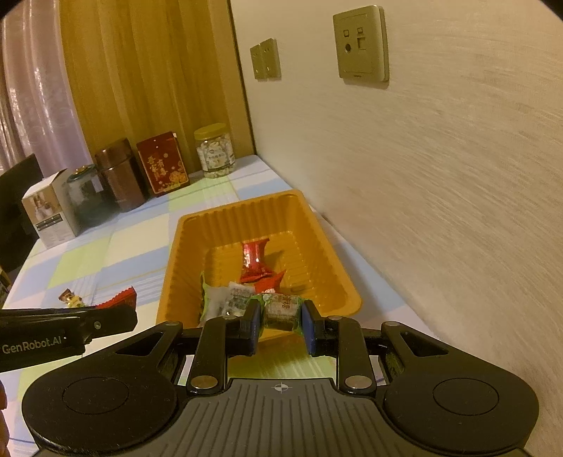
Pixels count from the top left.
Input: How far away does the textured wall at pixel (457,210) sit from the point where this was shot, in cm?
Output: 20 cm
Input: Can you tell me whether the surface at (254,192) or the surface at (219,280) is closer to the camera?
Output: the surface at (219,280)
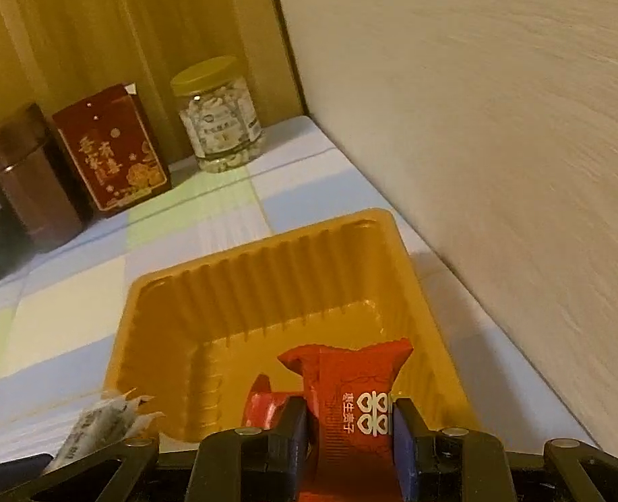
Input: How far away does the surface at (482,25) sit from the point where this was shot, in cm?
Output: 23 cm
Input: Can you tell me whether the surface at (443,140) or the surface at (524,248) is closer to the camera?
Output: the surface at (524,248)
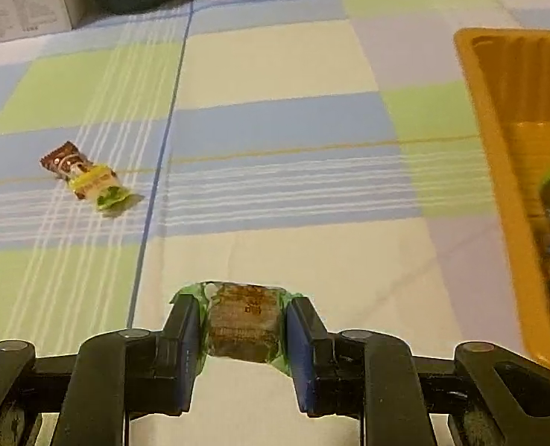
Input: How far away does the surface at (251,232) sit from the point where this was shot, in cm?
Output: 35 cm
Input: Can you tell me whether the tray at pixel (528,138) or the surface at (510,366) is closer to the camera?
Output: the surface at (510,366)
